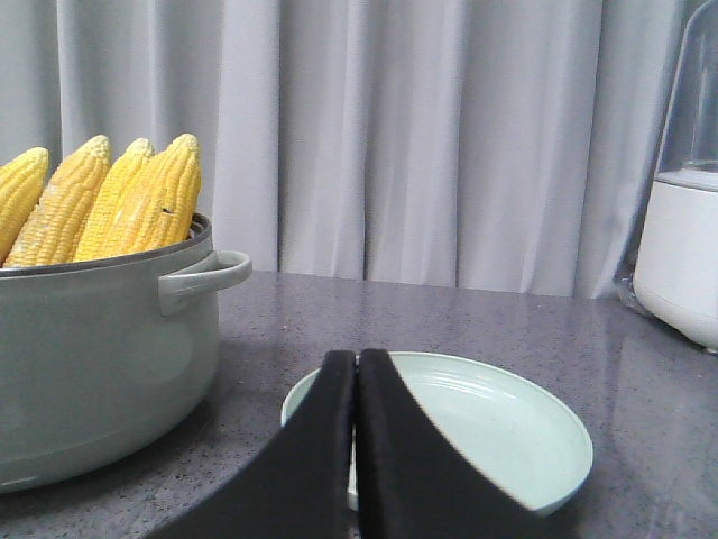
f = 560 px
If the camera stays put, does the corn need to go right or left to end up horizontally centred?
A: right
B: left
A: right
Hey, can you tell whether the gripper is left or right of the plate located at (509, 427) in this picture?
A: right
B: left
B: left
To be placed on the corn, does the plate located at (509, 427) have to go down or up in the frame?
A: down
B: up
B: up
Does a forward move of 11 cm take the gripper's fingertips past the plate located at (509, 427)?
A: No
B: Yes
A: No
